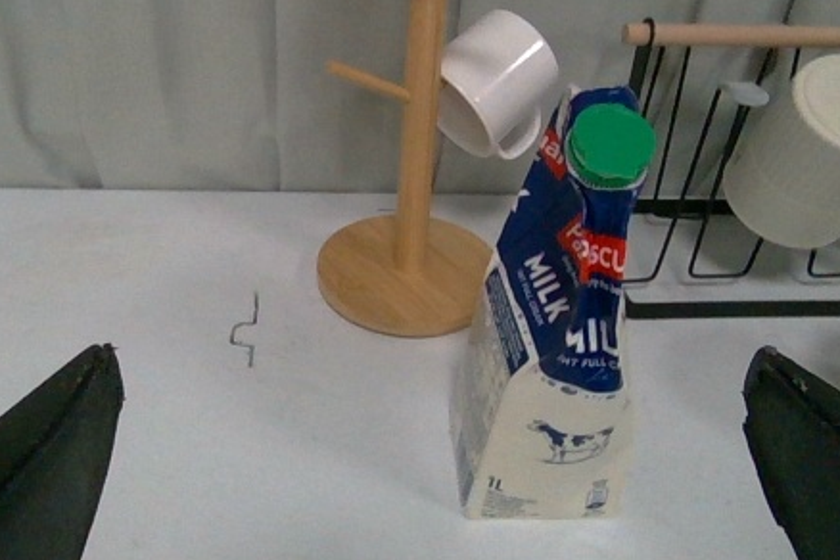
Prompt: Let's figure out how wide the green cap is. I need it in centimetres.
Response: 3.0

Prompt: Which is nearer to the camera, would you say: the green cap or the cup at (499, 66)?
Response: green cap

